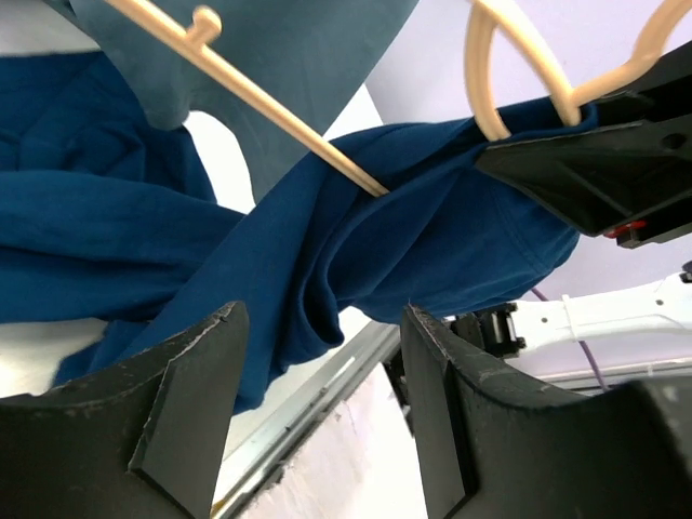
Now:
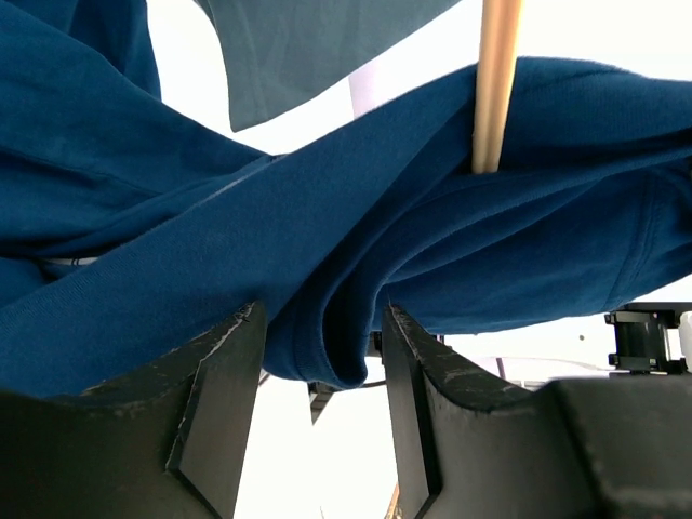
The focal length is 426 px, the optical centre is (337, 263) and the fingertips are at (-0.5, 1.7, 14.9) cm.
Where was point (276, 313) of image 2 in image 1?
[271, 314]
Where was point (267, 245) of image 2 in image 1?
[253, 269]
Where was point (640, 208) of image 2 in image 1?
[489, 193]
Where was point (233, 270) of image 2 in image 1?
[238, 291]
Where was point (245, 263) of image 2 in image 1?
[244, 284]
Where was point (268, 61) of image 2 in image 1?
[270, 150]
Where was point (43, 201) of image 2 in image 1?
[143, 284]
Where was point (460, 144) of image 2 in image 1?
[349, 183]
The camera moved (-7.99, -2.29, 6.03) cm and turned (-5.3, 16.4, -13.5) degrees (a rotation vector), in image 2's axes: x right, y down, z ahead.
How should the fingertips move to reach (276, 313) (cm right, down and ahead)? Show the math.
In image 1: (271, 314)
Lens distortion: small
With the camera's turn undone = (271, 314) rotated by (5.3, -16.4, 13.5) degrees = (132, 244)
Shift in x = 132 - 276 = -144 px
Pixels from centre = 132 - 337 = -205 px
Depth = (focal length * move right - pixels from centre * move ahead) / shift = (426 * (-7.99) - (-205) * 6.03) / (-144) = (-3403.74 - (-1236.15)) / (-144) = -2167.59 / (-144) = 15.1 cm
Right of the camera = (x - centre x) * depth / focal length = (276 - 337) * 15.1 / 426 = -2.2 cm
Down from the camera = (y - centre y) * depth / focal length = (313 - 263) * 15.1 / 426 = 1.8 cm
From the fingertips = (right, down, depth) - fingertips = (-2.2, 1.8, 15.1) - (-0.5, 1.7, 14.9) = (-1.7, 0.1, 0.2) cm
Would closing now pinch that exact spot? yes
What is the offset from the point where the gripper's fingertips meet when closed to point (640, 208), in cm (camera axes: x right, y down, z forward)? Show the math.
In image 1: (489, 193)
Lens distortion: small
With the camera's turn undone = (489, 193) rotated by (5.3, -16.4, 13.5) degrees = (379, 180)
Shift in x = 379 - 640 = -261 px
Pixels from centre = 379 - 337 = 42 px
Depth = (focal length * move right - pixels from centre * move ahead) / shift = (426 * (-7.99) - 42 * 6.03) / (-261) = (-3403.74 - 253.26) / (-261) = -3657 / (-261) = 14.0 cm
Right of the camera = (x - centre x) * depth / focal length = (640 - 337) * 14.0 / 426 = 10.0 cm
Down from the camera = (y - centre y) * depth / focal length = (208 - 263) * 14.0 / 426 = -1.8 cm
From the fingertips = (right, down, depth) - fingertips = (10.0, -1.8, 14.0) - (-0.5, 1.7, 14.9) = (10.5, -3.5, -0.9) cm
Would closing now pinch that exact spot? no
